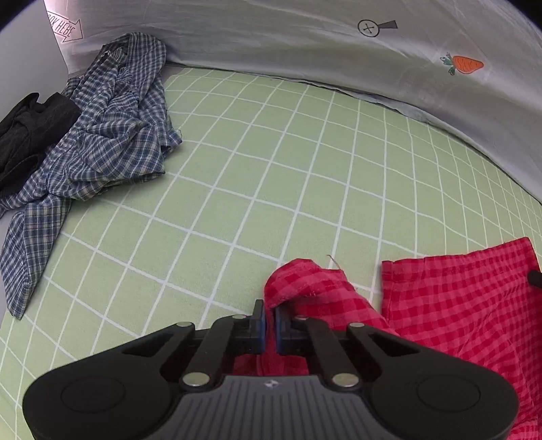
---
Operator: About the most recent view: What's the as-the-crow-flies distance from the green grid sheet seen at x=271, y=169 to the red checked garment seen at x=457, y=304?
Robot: 21.2 cm
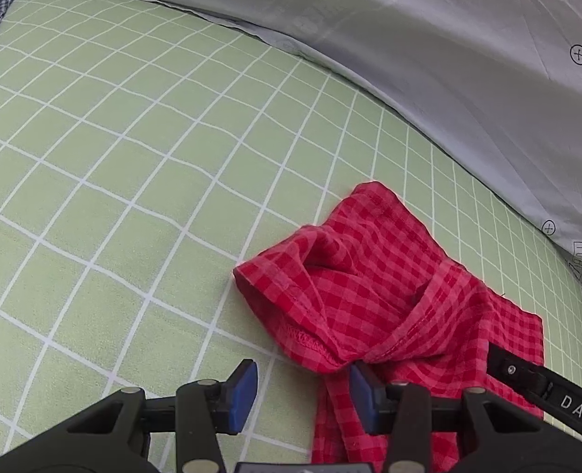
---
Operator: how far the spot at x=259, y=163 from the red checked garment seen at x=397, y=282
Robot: 13.3 cm
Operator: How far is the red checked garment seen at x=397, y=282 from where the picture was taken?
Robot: 24.3 cm
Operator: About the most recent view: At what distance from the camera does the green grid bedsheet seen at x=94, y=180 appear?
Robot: 18.8 cm
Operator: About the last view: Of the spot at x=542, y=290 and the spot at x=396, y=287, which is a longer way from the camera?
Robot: the spot at x=542, y=290
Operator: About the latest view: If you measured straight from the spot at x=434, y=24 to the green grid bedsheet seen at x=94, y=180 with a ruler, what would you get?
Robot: 35.7 cm
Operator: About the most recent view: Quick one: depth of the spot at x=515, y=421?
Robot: 6.5 cm
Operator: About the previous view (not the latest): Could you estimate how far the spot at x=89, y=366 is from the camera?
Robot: 5.4 cm
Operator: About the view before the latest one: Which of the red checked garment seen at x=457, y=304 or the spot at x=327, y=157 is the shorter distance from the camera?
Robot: the red checked garment seen at x=457, y=304
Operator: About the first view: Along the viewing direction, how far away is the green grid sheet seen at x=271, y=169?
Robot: 22.6 cm
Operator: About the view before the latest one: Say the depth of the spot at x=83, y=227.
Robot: 18.9 cm
